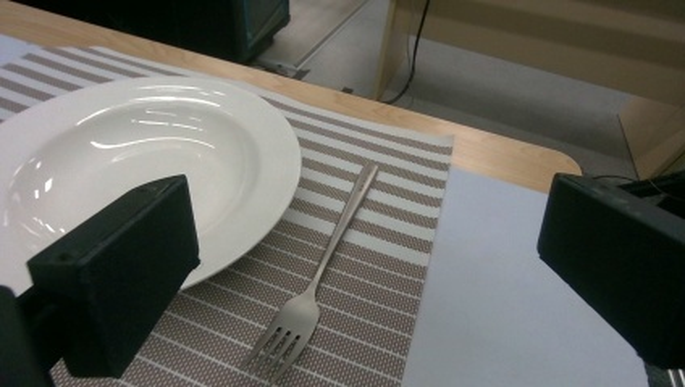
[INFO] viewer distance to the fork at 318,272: 8.8 inches
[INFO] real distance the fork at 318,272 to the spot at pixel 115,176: 6.6 inches
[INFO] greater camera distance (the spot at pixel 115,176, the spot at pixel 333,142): the spot at pixel 333,142
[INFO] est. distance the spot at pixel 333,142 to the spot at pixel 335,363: 7.5 inches
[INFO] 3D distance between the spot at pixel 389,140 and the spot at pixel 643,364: 9.3 inches
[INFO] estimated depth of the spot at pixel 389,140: 13.0 inches
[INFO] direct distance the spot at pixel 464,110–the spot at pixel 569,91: 28.2 inches
